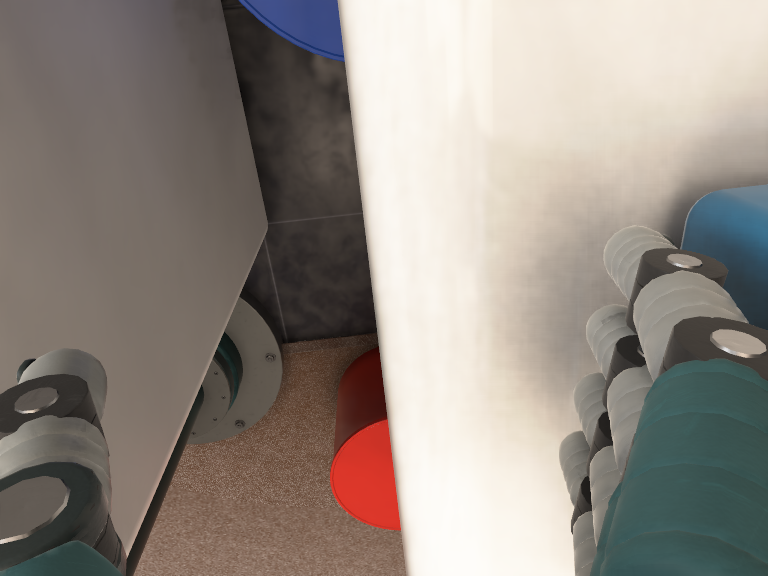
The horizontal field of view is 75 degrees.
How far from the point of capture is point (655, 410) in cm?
6.8

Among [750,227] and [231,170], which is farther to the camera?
[231,170]

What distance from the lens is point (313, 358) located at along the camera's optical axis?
1.208 meters

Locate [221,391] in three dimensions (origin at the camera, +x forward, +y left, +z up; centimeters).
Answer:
(107.9, 34.9, -22.2)

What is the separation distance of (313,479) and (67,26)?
1242 mm

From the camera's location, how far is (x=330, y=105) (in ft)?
3.161

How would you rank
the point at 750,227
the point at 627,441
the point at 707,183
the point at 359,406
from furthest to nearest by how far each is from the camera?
the point at 359,406, the point at 707,183, the point at 750,227, the point at 627,441

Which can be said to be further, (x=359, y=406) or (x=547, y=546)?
(x=359, y=406)

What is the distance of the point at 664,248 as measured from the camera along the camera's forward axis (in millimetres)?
112

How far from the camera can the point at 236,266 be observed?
765 mm

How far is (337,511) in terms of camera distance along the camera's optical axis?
57.07 inches

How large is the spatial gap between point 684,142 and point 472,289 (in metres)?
0.074

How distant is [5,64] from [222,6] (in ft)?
2.213

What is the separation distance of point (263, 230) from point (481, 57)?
0.891m

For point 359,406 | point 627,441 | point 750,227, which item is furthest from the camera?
point 359,406

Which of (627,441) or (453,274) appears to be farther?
(453,274)

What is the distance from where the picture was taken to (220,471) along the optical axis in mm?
1354

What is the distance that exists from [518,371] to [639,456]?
0.117 metres

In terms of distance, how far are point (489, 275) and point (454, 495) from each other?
10.3cm

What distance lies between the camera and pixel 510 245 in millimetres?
155

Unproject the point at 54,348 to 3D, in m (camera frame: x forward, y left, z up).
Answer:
(0.325, 0.213, -0.039)

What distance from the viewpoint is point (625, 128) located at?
0.141m

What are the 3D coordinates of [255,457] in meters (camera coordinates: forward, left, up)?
(1.339, 0.342, -0.451)
